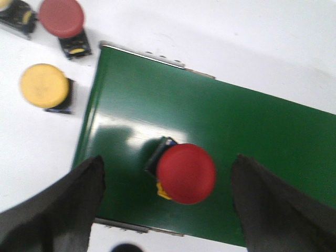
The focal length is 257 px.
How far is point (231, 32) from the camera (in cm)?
33.3
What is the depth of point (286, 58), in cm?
34.5
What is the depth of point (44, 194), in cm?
8.2
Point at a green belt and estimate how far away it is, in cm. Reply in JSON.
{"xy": [247, 126], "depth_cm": 25.4}
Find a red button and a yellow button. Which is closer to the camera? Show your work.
Red button: pixel (186, 173), depth ≈ 16.3 cm
Yellow button: pixel (44, 86), depth ≈ 22.0 cm
Depths: 16.3 < 22.0
Closer: red button
